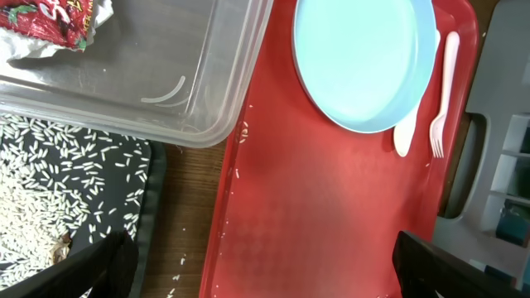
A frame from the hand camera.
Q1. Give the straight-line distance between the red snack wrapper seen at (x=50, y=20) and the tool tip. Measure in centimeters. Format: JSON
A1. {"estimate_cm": 17.8}

